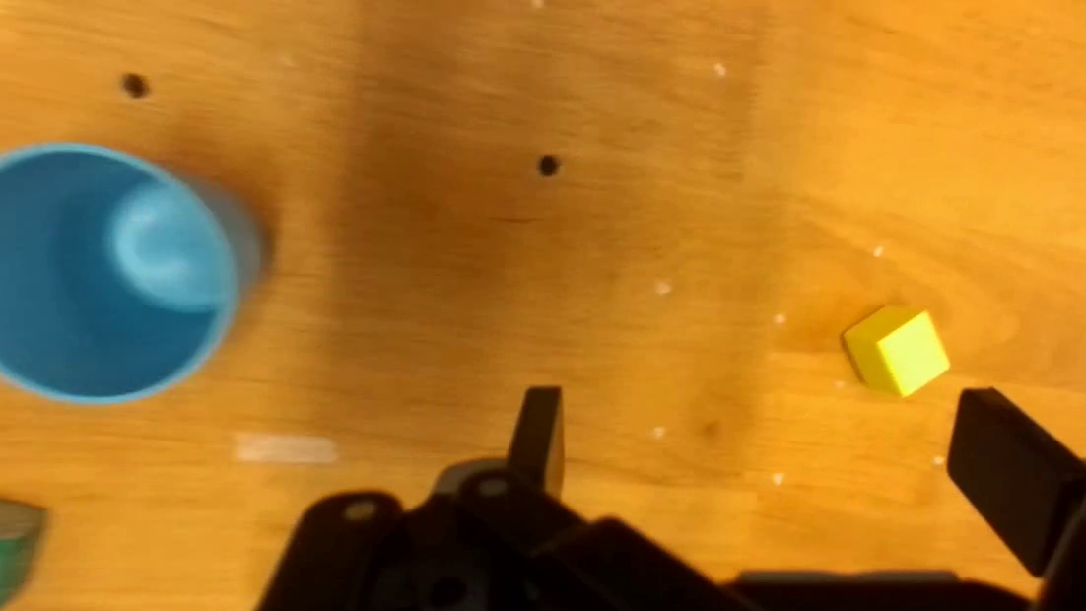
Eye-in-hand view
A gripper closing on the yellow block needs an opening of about 42 mm.
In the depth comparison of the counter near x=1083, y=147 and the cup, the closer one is the cup.
